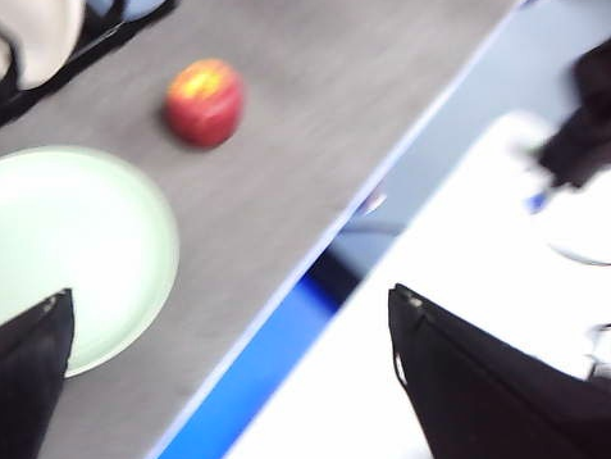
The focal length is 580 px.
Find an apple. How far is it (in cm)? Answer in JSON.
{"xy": [204, 96], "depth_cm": 51.7}
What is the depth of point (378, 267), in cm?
51.9
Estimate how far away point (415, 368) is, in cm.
11.7
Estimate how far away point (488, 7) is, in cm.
73.9
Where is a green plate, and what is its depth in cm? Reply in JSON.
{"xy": [48, 219], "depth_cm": 49.4}
